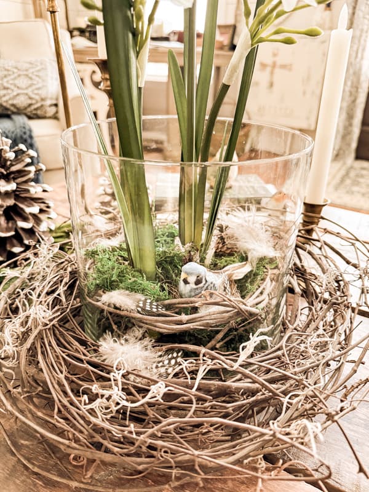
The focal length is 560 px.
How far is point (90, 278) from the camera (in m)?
0.445
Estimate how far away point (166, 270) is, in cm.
45.2
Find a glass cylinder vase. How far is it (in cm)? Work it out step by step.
Pixel: (186, 232)
Endpoints: (73, 236), (296, 227)
Apparent span = √((296 - 73)² + (236 - 227)²) = 223 px
Real span ≈ 17.8 cm
Distance = focal length × real span / apparent span = 560 × 17.8 / 223 = 44.7 cm
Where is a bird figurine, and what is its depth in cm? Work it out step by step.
Pixel: (211, 279)
Endpoints: (179, 283), (250, 270)
Apparent span = √((250 - 179)² + (283 - 270)²) = 72 px
Real span ≈ 5.4 cm
Distance = focal length × real span / apparent span = 560 × 5.4 / 72 = 42.0 cm
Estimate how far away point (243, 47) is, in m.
0.385
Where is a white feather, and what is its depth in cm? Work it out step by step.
Pixel: (138, 355)
Endpoints: (99, 344), (179, 366)
Apparent span = √((179 - 99)² + (366 - 344)²) = 83 px
Real span ≈ 6.1 cm
Distance = focal length × real span / apparent span = 560 × 6.1 / 83 = 41.2 cm
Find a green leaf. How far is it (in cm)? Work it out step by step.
Pixel: (103, 151)
Endpoints: (63, 46), (131, 249)
Apparent span = √((131 - 63)² + (249 - 46)²) = 214 px
Real span ≈ 16.4 cm
Distance = focal length × real span / apparent span = 560 × 16.4 / 214 = 42.9 cm
